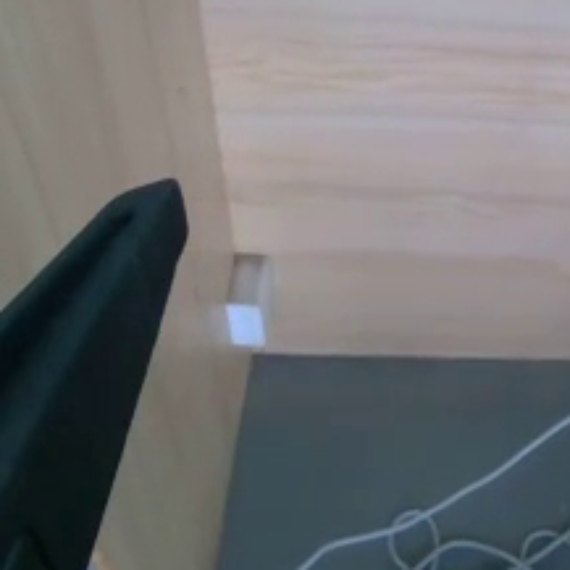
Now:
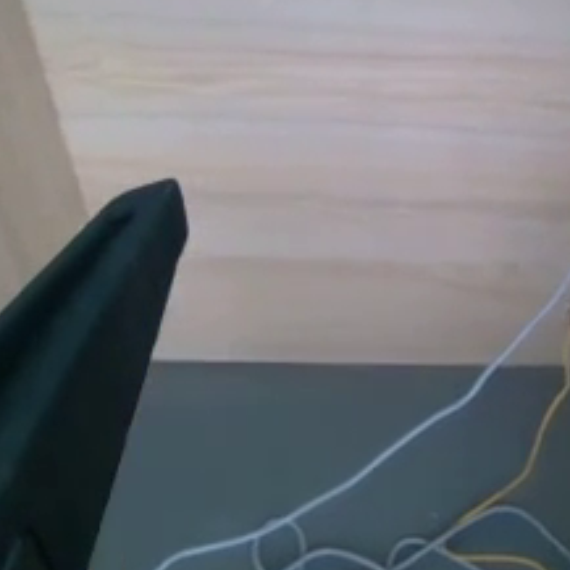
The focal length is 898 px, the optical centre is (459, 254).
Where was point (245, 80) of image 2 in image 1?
[406, 77]
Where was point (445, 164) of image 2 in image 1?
out of view
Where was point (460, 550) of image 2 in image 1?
out of view
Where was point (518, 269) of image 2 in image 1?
out of view
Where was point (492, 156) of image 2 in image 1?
out of view
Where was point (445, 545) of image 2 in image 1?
out of view
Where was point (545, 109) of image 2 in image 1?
out of view
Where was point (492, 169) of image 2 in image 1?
out of view
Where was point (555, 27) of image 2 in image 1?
out of view
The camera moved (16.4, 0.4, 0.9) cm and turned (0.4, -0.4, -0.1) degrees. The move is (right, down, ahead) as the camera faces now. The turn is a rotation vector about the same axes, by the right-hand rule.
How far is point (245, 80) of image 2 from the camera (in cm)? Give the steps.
Same point in image 1: (406, 77)
Lens distortion: small
With the camera's turn undone = (406, 77) rotated by (-0.4, 0.4, 0.1) degrees = (413, 83)
Shift in x = 413 - 245 = 168 px
Pixels from centre = 413 - 459 = -46 px
Depth = (focal length * move right - pixels from centre * move ahead) / shift = (898 * 16.4 - (-46) * 0.9) / 168 = (14727.2 - (-41.4)) / 168 = 14768.6 / 168 = 87.9 cm
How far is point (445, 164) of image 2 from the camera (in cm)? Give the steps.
Same point in image 1: out of view, so can't triangulate
Depth by eye: about 97.4 cm
